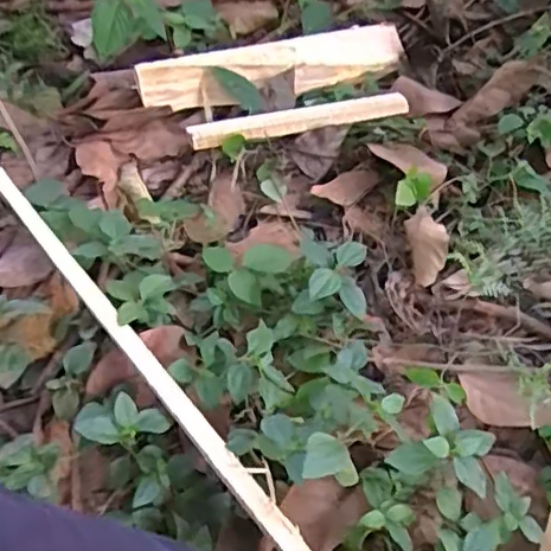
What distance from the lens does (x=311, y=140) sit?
2.597ft

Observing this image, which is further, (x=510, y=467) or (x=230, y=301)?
(x=230, y=301)

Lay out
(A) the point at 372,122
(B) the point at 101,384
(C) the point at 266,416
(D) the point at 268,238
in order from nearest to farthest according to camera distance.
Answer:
(C) the point at 266,416 < (B) the point at 101,384 < (D) the point at 268,238 < (A) the point at 372,122

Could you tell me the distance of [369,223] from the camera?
754 mm

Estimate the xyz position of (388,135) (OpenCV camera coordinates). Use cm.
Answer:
(13.4, -16.7, 81.9)

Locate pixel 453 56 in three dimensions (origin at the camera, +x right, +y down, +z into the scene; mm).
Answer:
(218, -268, 835)

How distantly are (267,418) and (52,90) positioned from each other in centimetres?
51.2

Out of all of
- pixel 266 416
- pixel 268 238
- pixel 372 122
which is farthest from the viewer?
pixel 372 122

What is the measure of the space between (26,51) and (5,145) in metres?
0.116

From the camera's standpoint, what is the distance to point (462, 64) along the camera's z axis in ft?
2.780

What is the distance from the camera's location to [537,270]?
682mm

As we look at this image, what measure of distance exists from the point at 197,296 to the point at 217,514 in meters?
0.210

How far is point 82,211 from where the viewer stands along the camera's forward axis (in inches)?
29.23

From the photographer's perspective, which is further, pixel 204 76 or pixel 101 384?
pixel 204 76

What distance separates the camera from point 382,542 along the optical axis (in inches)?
23.07

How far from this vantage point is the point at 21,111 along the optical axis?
0.841m

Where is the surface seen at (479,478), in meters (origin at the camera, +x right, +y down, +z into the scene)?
(0.154, 0.152, 0.525)

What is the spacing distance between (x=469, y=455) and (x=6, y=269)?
0.481m

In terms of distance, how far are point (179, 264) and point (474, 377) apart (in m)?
0.328

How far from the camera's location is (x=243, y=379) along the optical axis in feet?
1.927

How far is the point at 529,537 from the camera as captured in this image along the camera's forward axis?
530 millimetres

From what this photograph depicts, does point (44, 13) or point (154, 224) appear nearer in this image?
point (154, 224)

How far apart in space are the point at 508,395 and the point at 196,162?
426mm
